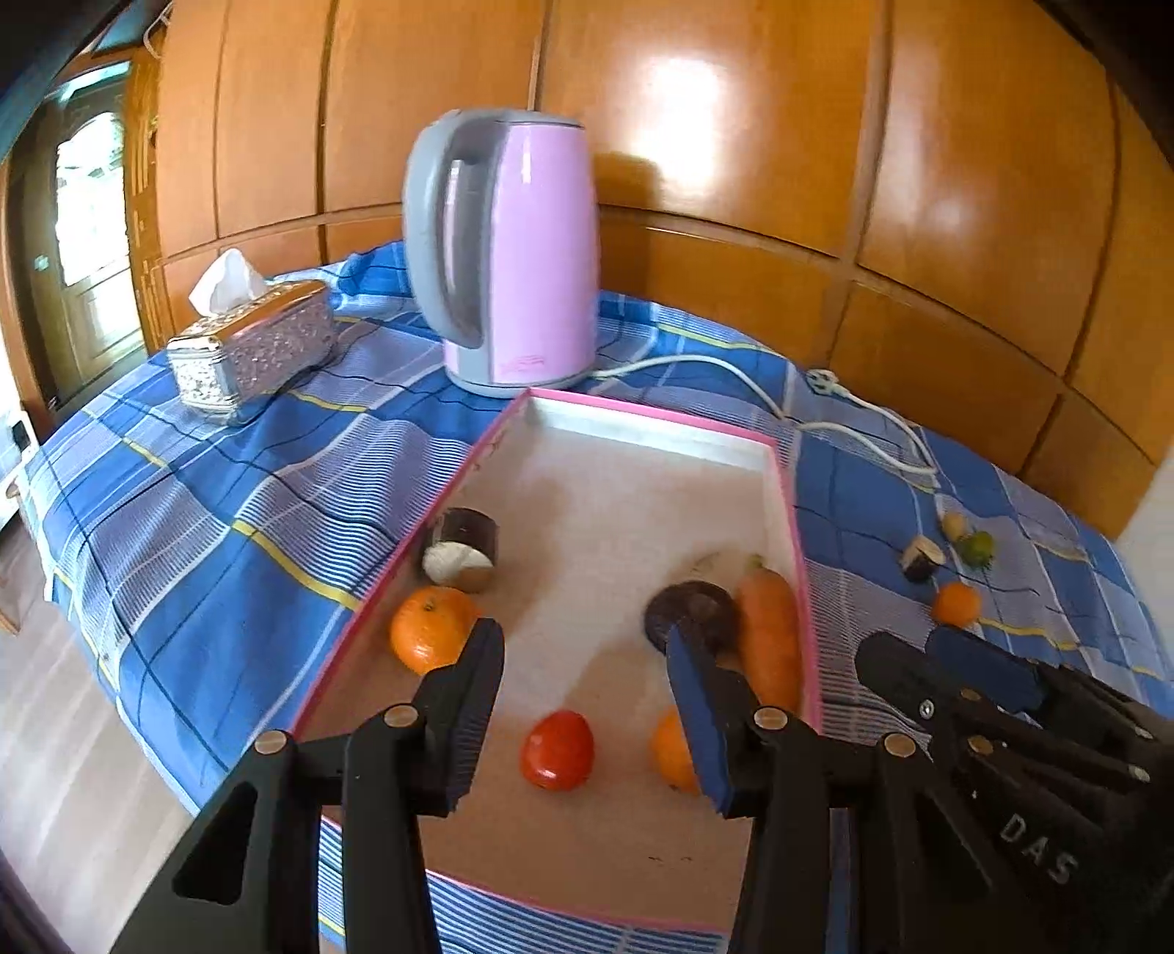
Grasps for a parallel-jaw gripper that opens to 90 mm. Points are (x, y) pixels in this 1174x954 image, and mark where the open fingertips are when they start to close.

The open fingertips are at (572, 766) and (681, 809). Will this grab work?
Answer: No

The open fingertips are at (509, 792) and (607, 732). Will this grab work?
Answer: Yes

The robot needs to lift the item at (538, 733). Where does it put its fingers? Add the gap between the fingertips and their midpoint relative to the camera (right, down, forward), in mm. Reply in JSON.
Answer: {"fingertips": [[494, 749], [621, 763]], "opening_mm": 48, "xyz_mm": [-10, 93, 152]}

